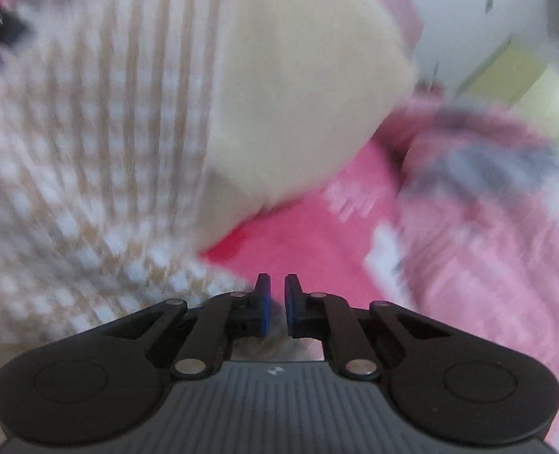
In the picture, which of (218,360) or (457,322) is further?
(457,322)

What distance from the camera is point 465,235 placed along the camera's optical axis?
34.5 cm

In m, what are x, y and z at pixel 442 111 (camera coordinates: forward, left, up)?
(0.593, -0.401, 0.282)

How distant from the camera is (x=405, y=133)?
2.163ft

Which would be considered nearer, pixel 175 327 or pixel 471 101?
pixel 175 327

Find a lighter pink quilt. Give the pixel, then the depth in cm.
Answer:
(484, 215), 37.0 cm

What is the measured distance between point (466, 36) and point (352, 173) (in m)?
1.73

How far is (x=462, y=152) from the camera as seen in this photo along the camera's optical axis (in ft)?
1.58

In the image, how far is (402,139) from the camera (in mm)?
665

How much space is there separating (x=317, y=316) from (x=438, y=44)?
6.052 ft

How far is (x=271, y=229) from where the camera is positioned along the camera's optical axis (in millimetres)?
225

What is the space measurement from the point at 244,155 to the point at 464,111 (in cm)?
63.7

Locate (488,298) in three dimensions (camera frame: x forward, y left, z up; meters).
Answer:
(0.267, -0.243, -0.086)

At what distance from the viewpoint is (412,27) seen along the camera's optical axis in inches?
41.31

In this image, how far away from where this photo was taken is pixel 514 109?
0.44m

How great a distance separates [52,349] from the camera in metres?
0.05

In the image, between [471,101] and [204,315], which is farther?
[471,101]

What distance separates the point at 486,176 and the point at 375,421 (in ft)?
1.75
